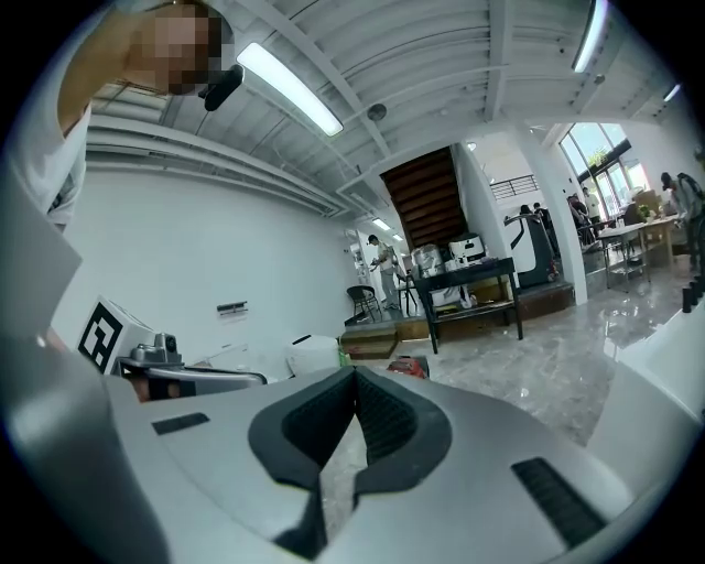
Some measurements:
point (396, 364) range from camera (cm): 88.5
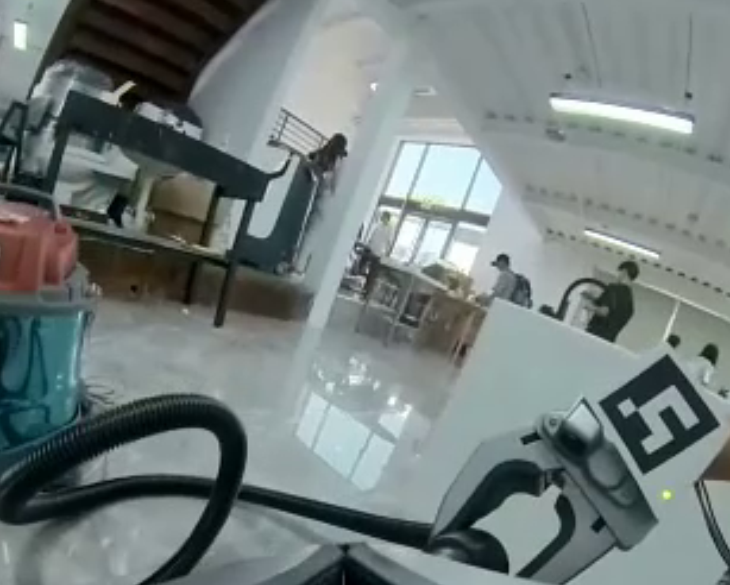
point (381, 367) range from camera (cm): 238.5
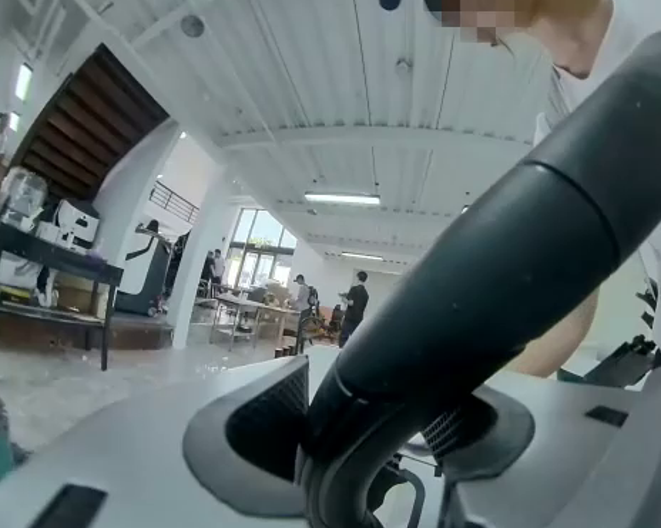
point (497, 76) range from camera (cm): 107.8
